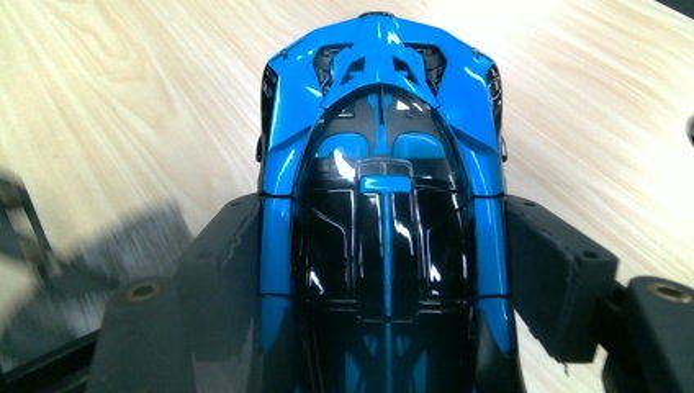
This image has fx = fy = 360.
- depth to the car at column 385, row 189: 7.6cm
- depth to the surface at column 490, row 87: 8.9cm
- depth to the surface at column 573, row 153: 22.4cm
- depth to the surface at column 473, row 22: 27.9cm
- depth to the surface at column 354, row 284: 7.5cm
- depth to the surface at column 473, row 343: 7.5cm
